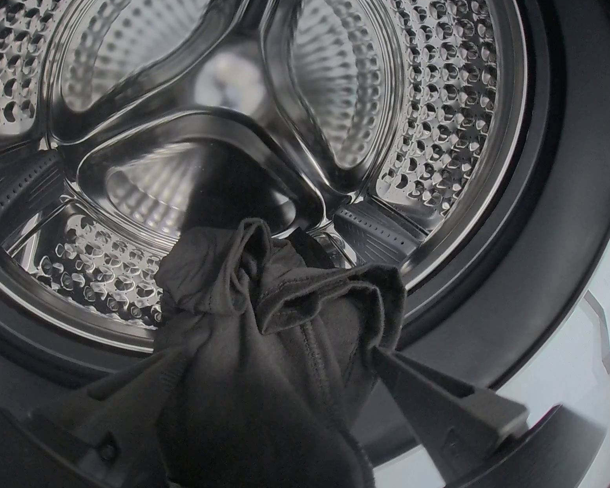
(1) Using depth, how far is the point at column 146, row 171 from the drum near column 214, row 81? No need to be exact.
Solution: 0.15 m
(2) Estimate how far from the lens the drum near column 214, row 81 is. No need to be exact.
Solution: 0.16 m
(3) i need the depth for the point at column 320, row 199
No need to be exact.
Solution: 0.32 m
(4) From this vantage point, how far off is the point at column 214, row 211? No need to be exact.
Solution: 0.28 m
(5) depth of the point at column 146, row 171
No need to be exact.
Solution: 0.21 m
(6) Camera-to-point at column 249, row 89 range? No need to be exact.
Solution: 0.18 m
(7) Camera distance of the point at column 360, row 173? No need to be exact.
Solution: 0.33 m
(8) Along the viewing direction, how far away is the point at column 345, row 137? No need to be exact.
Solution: 0.29 m
